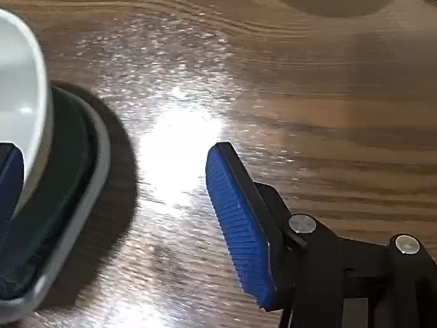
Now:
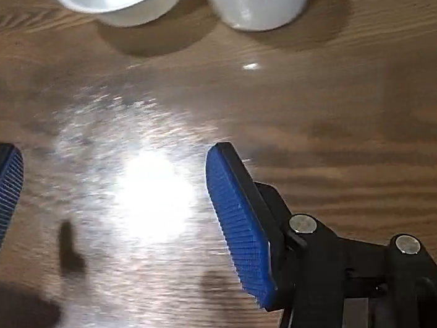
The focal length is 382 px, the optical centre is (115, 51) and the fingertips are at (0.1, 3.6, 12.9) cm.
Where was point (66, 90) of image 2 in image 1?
[218, 49]
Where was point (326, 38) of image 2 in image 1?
out of view
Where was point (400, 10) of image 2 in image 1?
out of view
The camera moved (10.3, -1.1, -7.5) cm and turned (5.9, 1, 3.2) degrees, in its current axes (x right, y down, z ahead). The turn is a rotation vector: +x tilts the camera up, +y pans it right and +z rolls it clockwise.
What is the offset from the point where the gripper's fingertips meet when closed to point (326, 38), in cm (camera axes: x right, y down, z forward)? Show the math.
Same point in image 1: out of view, so can't triangulate
Depth by eye: about 23.3 cm
Right of the camera: about 14.4 cm
Down from the camera: about -0.9 cm
Offset = (right, down, depth) - fingertips = (14.4, -0.9, 23.3) - (0.1, 3.6, 12.9) = (14.3, -4.5, 10.4) cm
Between the fingers? no
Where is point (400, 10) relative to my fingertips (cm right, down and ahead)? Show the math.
Same point in image 1: out of view, so can't triangulate
Depth by eye: about 21.7 cm
Right of the camera: about 20.4 cm
Down from the camera: about -2.9 cm
Offset = (right, down, depth) - fingertips = (20.4, -2.9, 21.7) - (0.1, 3.6, 12.9) = (20.3, -6.5, 8.8) cm
Between the fingers? no
